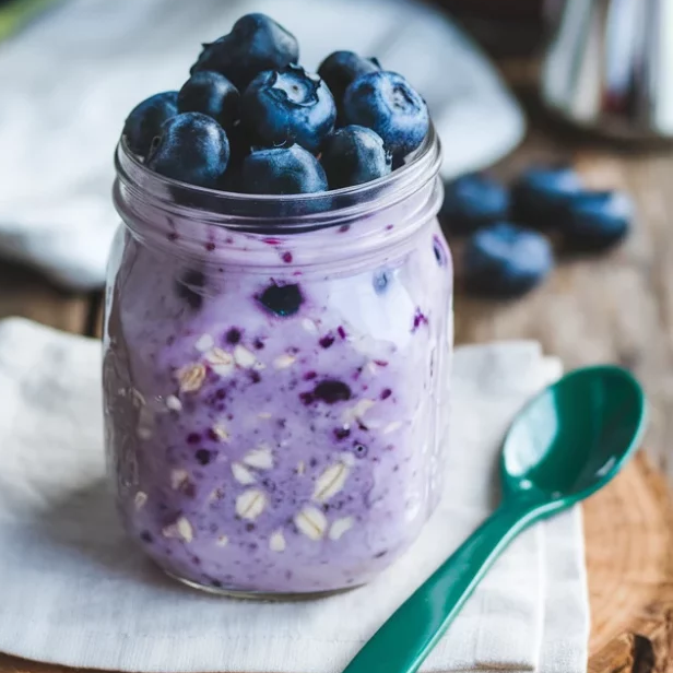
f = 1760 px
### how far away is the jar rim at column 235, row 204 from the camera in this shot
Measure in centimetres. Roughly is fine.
35

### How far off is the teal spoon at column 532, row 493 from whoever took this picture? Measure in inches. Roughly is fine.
17

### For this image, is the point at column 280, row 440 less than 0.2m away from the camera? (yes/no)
No.

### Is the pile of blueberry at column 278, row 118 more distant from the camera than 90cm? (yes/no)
No.

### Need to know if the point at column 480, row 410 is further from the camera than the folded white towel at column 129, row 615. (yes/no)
Yes.

